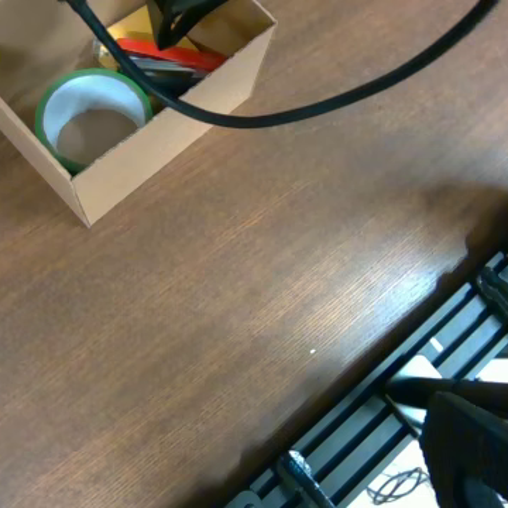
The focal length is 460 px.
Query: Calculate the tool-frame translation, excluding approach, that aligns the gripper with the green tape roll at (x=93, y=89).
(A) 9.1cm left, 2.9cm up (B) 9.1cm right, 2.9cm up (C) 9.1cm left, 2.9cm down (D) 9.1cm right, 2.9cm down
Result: (A) 9.1cm left, 2.9cm up
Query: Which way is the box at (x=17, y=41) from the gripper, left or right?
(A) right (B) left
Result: (B) left
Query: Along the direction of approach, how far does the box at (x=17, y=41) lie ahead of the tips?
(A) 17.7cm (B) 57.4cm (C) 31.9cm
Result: (C) 31.9cm
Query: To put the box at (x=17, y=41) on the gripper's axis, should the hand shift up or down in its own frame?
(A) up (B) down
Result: (A) up
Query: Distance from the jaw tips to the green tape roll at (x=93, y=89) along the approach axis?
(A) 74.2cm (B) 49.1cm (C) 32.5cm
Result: (C) 32.5cm
